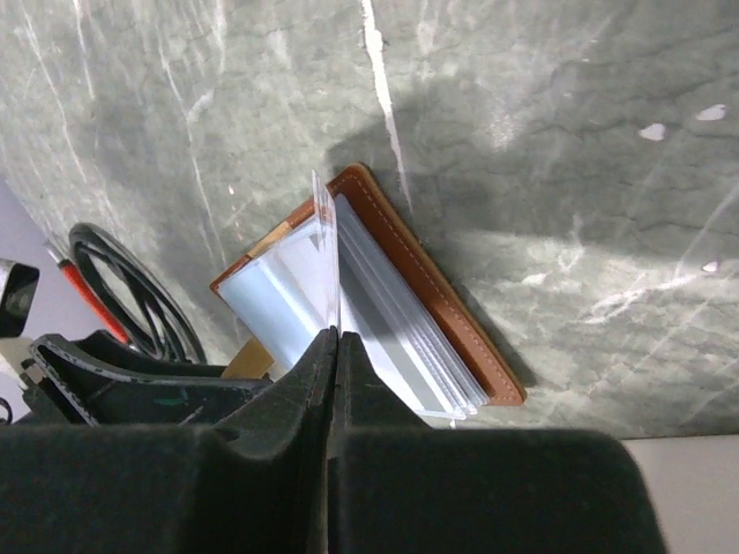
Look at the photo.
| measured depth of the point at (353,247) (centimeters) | 18.0 |
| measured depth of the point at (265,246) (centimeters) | 23.2 |
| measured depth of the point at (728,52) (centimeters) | 9.1 |
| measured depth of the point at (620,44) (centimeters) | 10.0 |
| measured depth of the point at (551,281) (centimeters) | 14.8 |
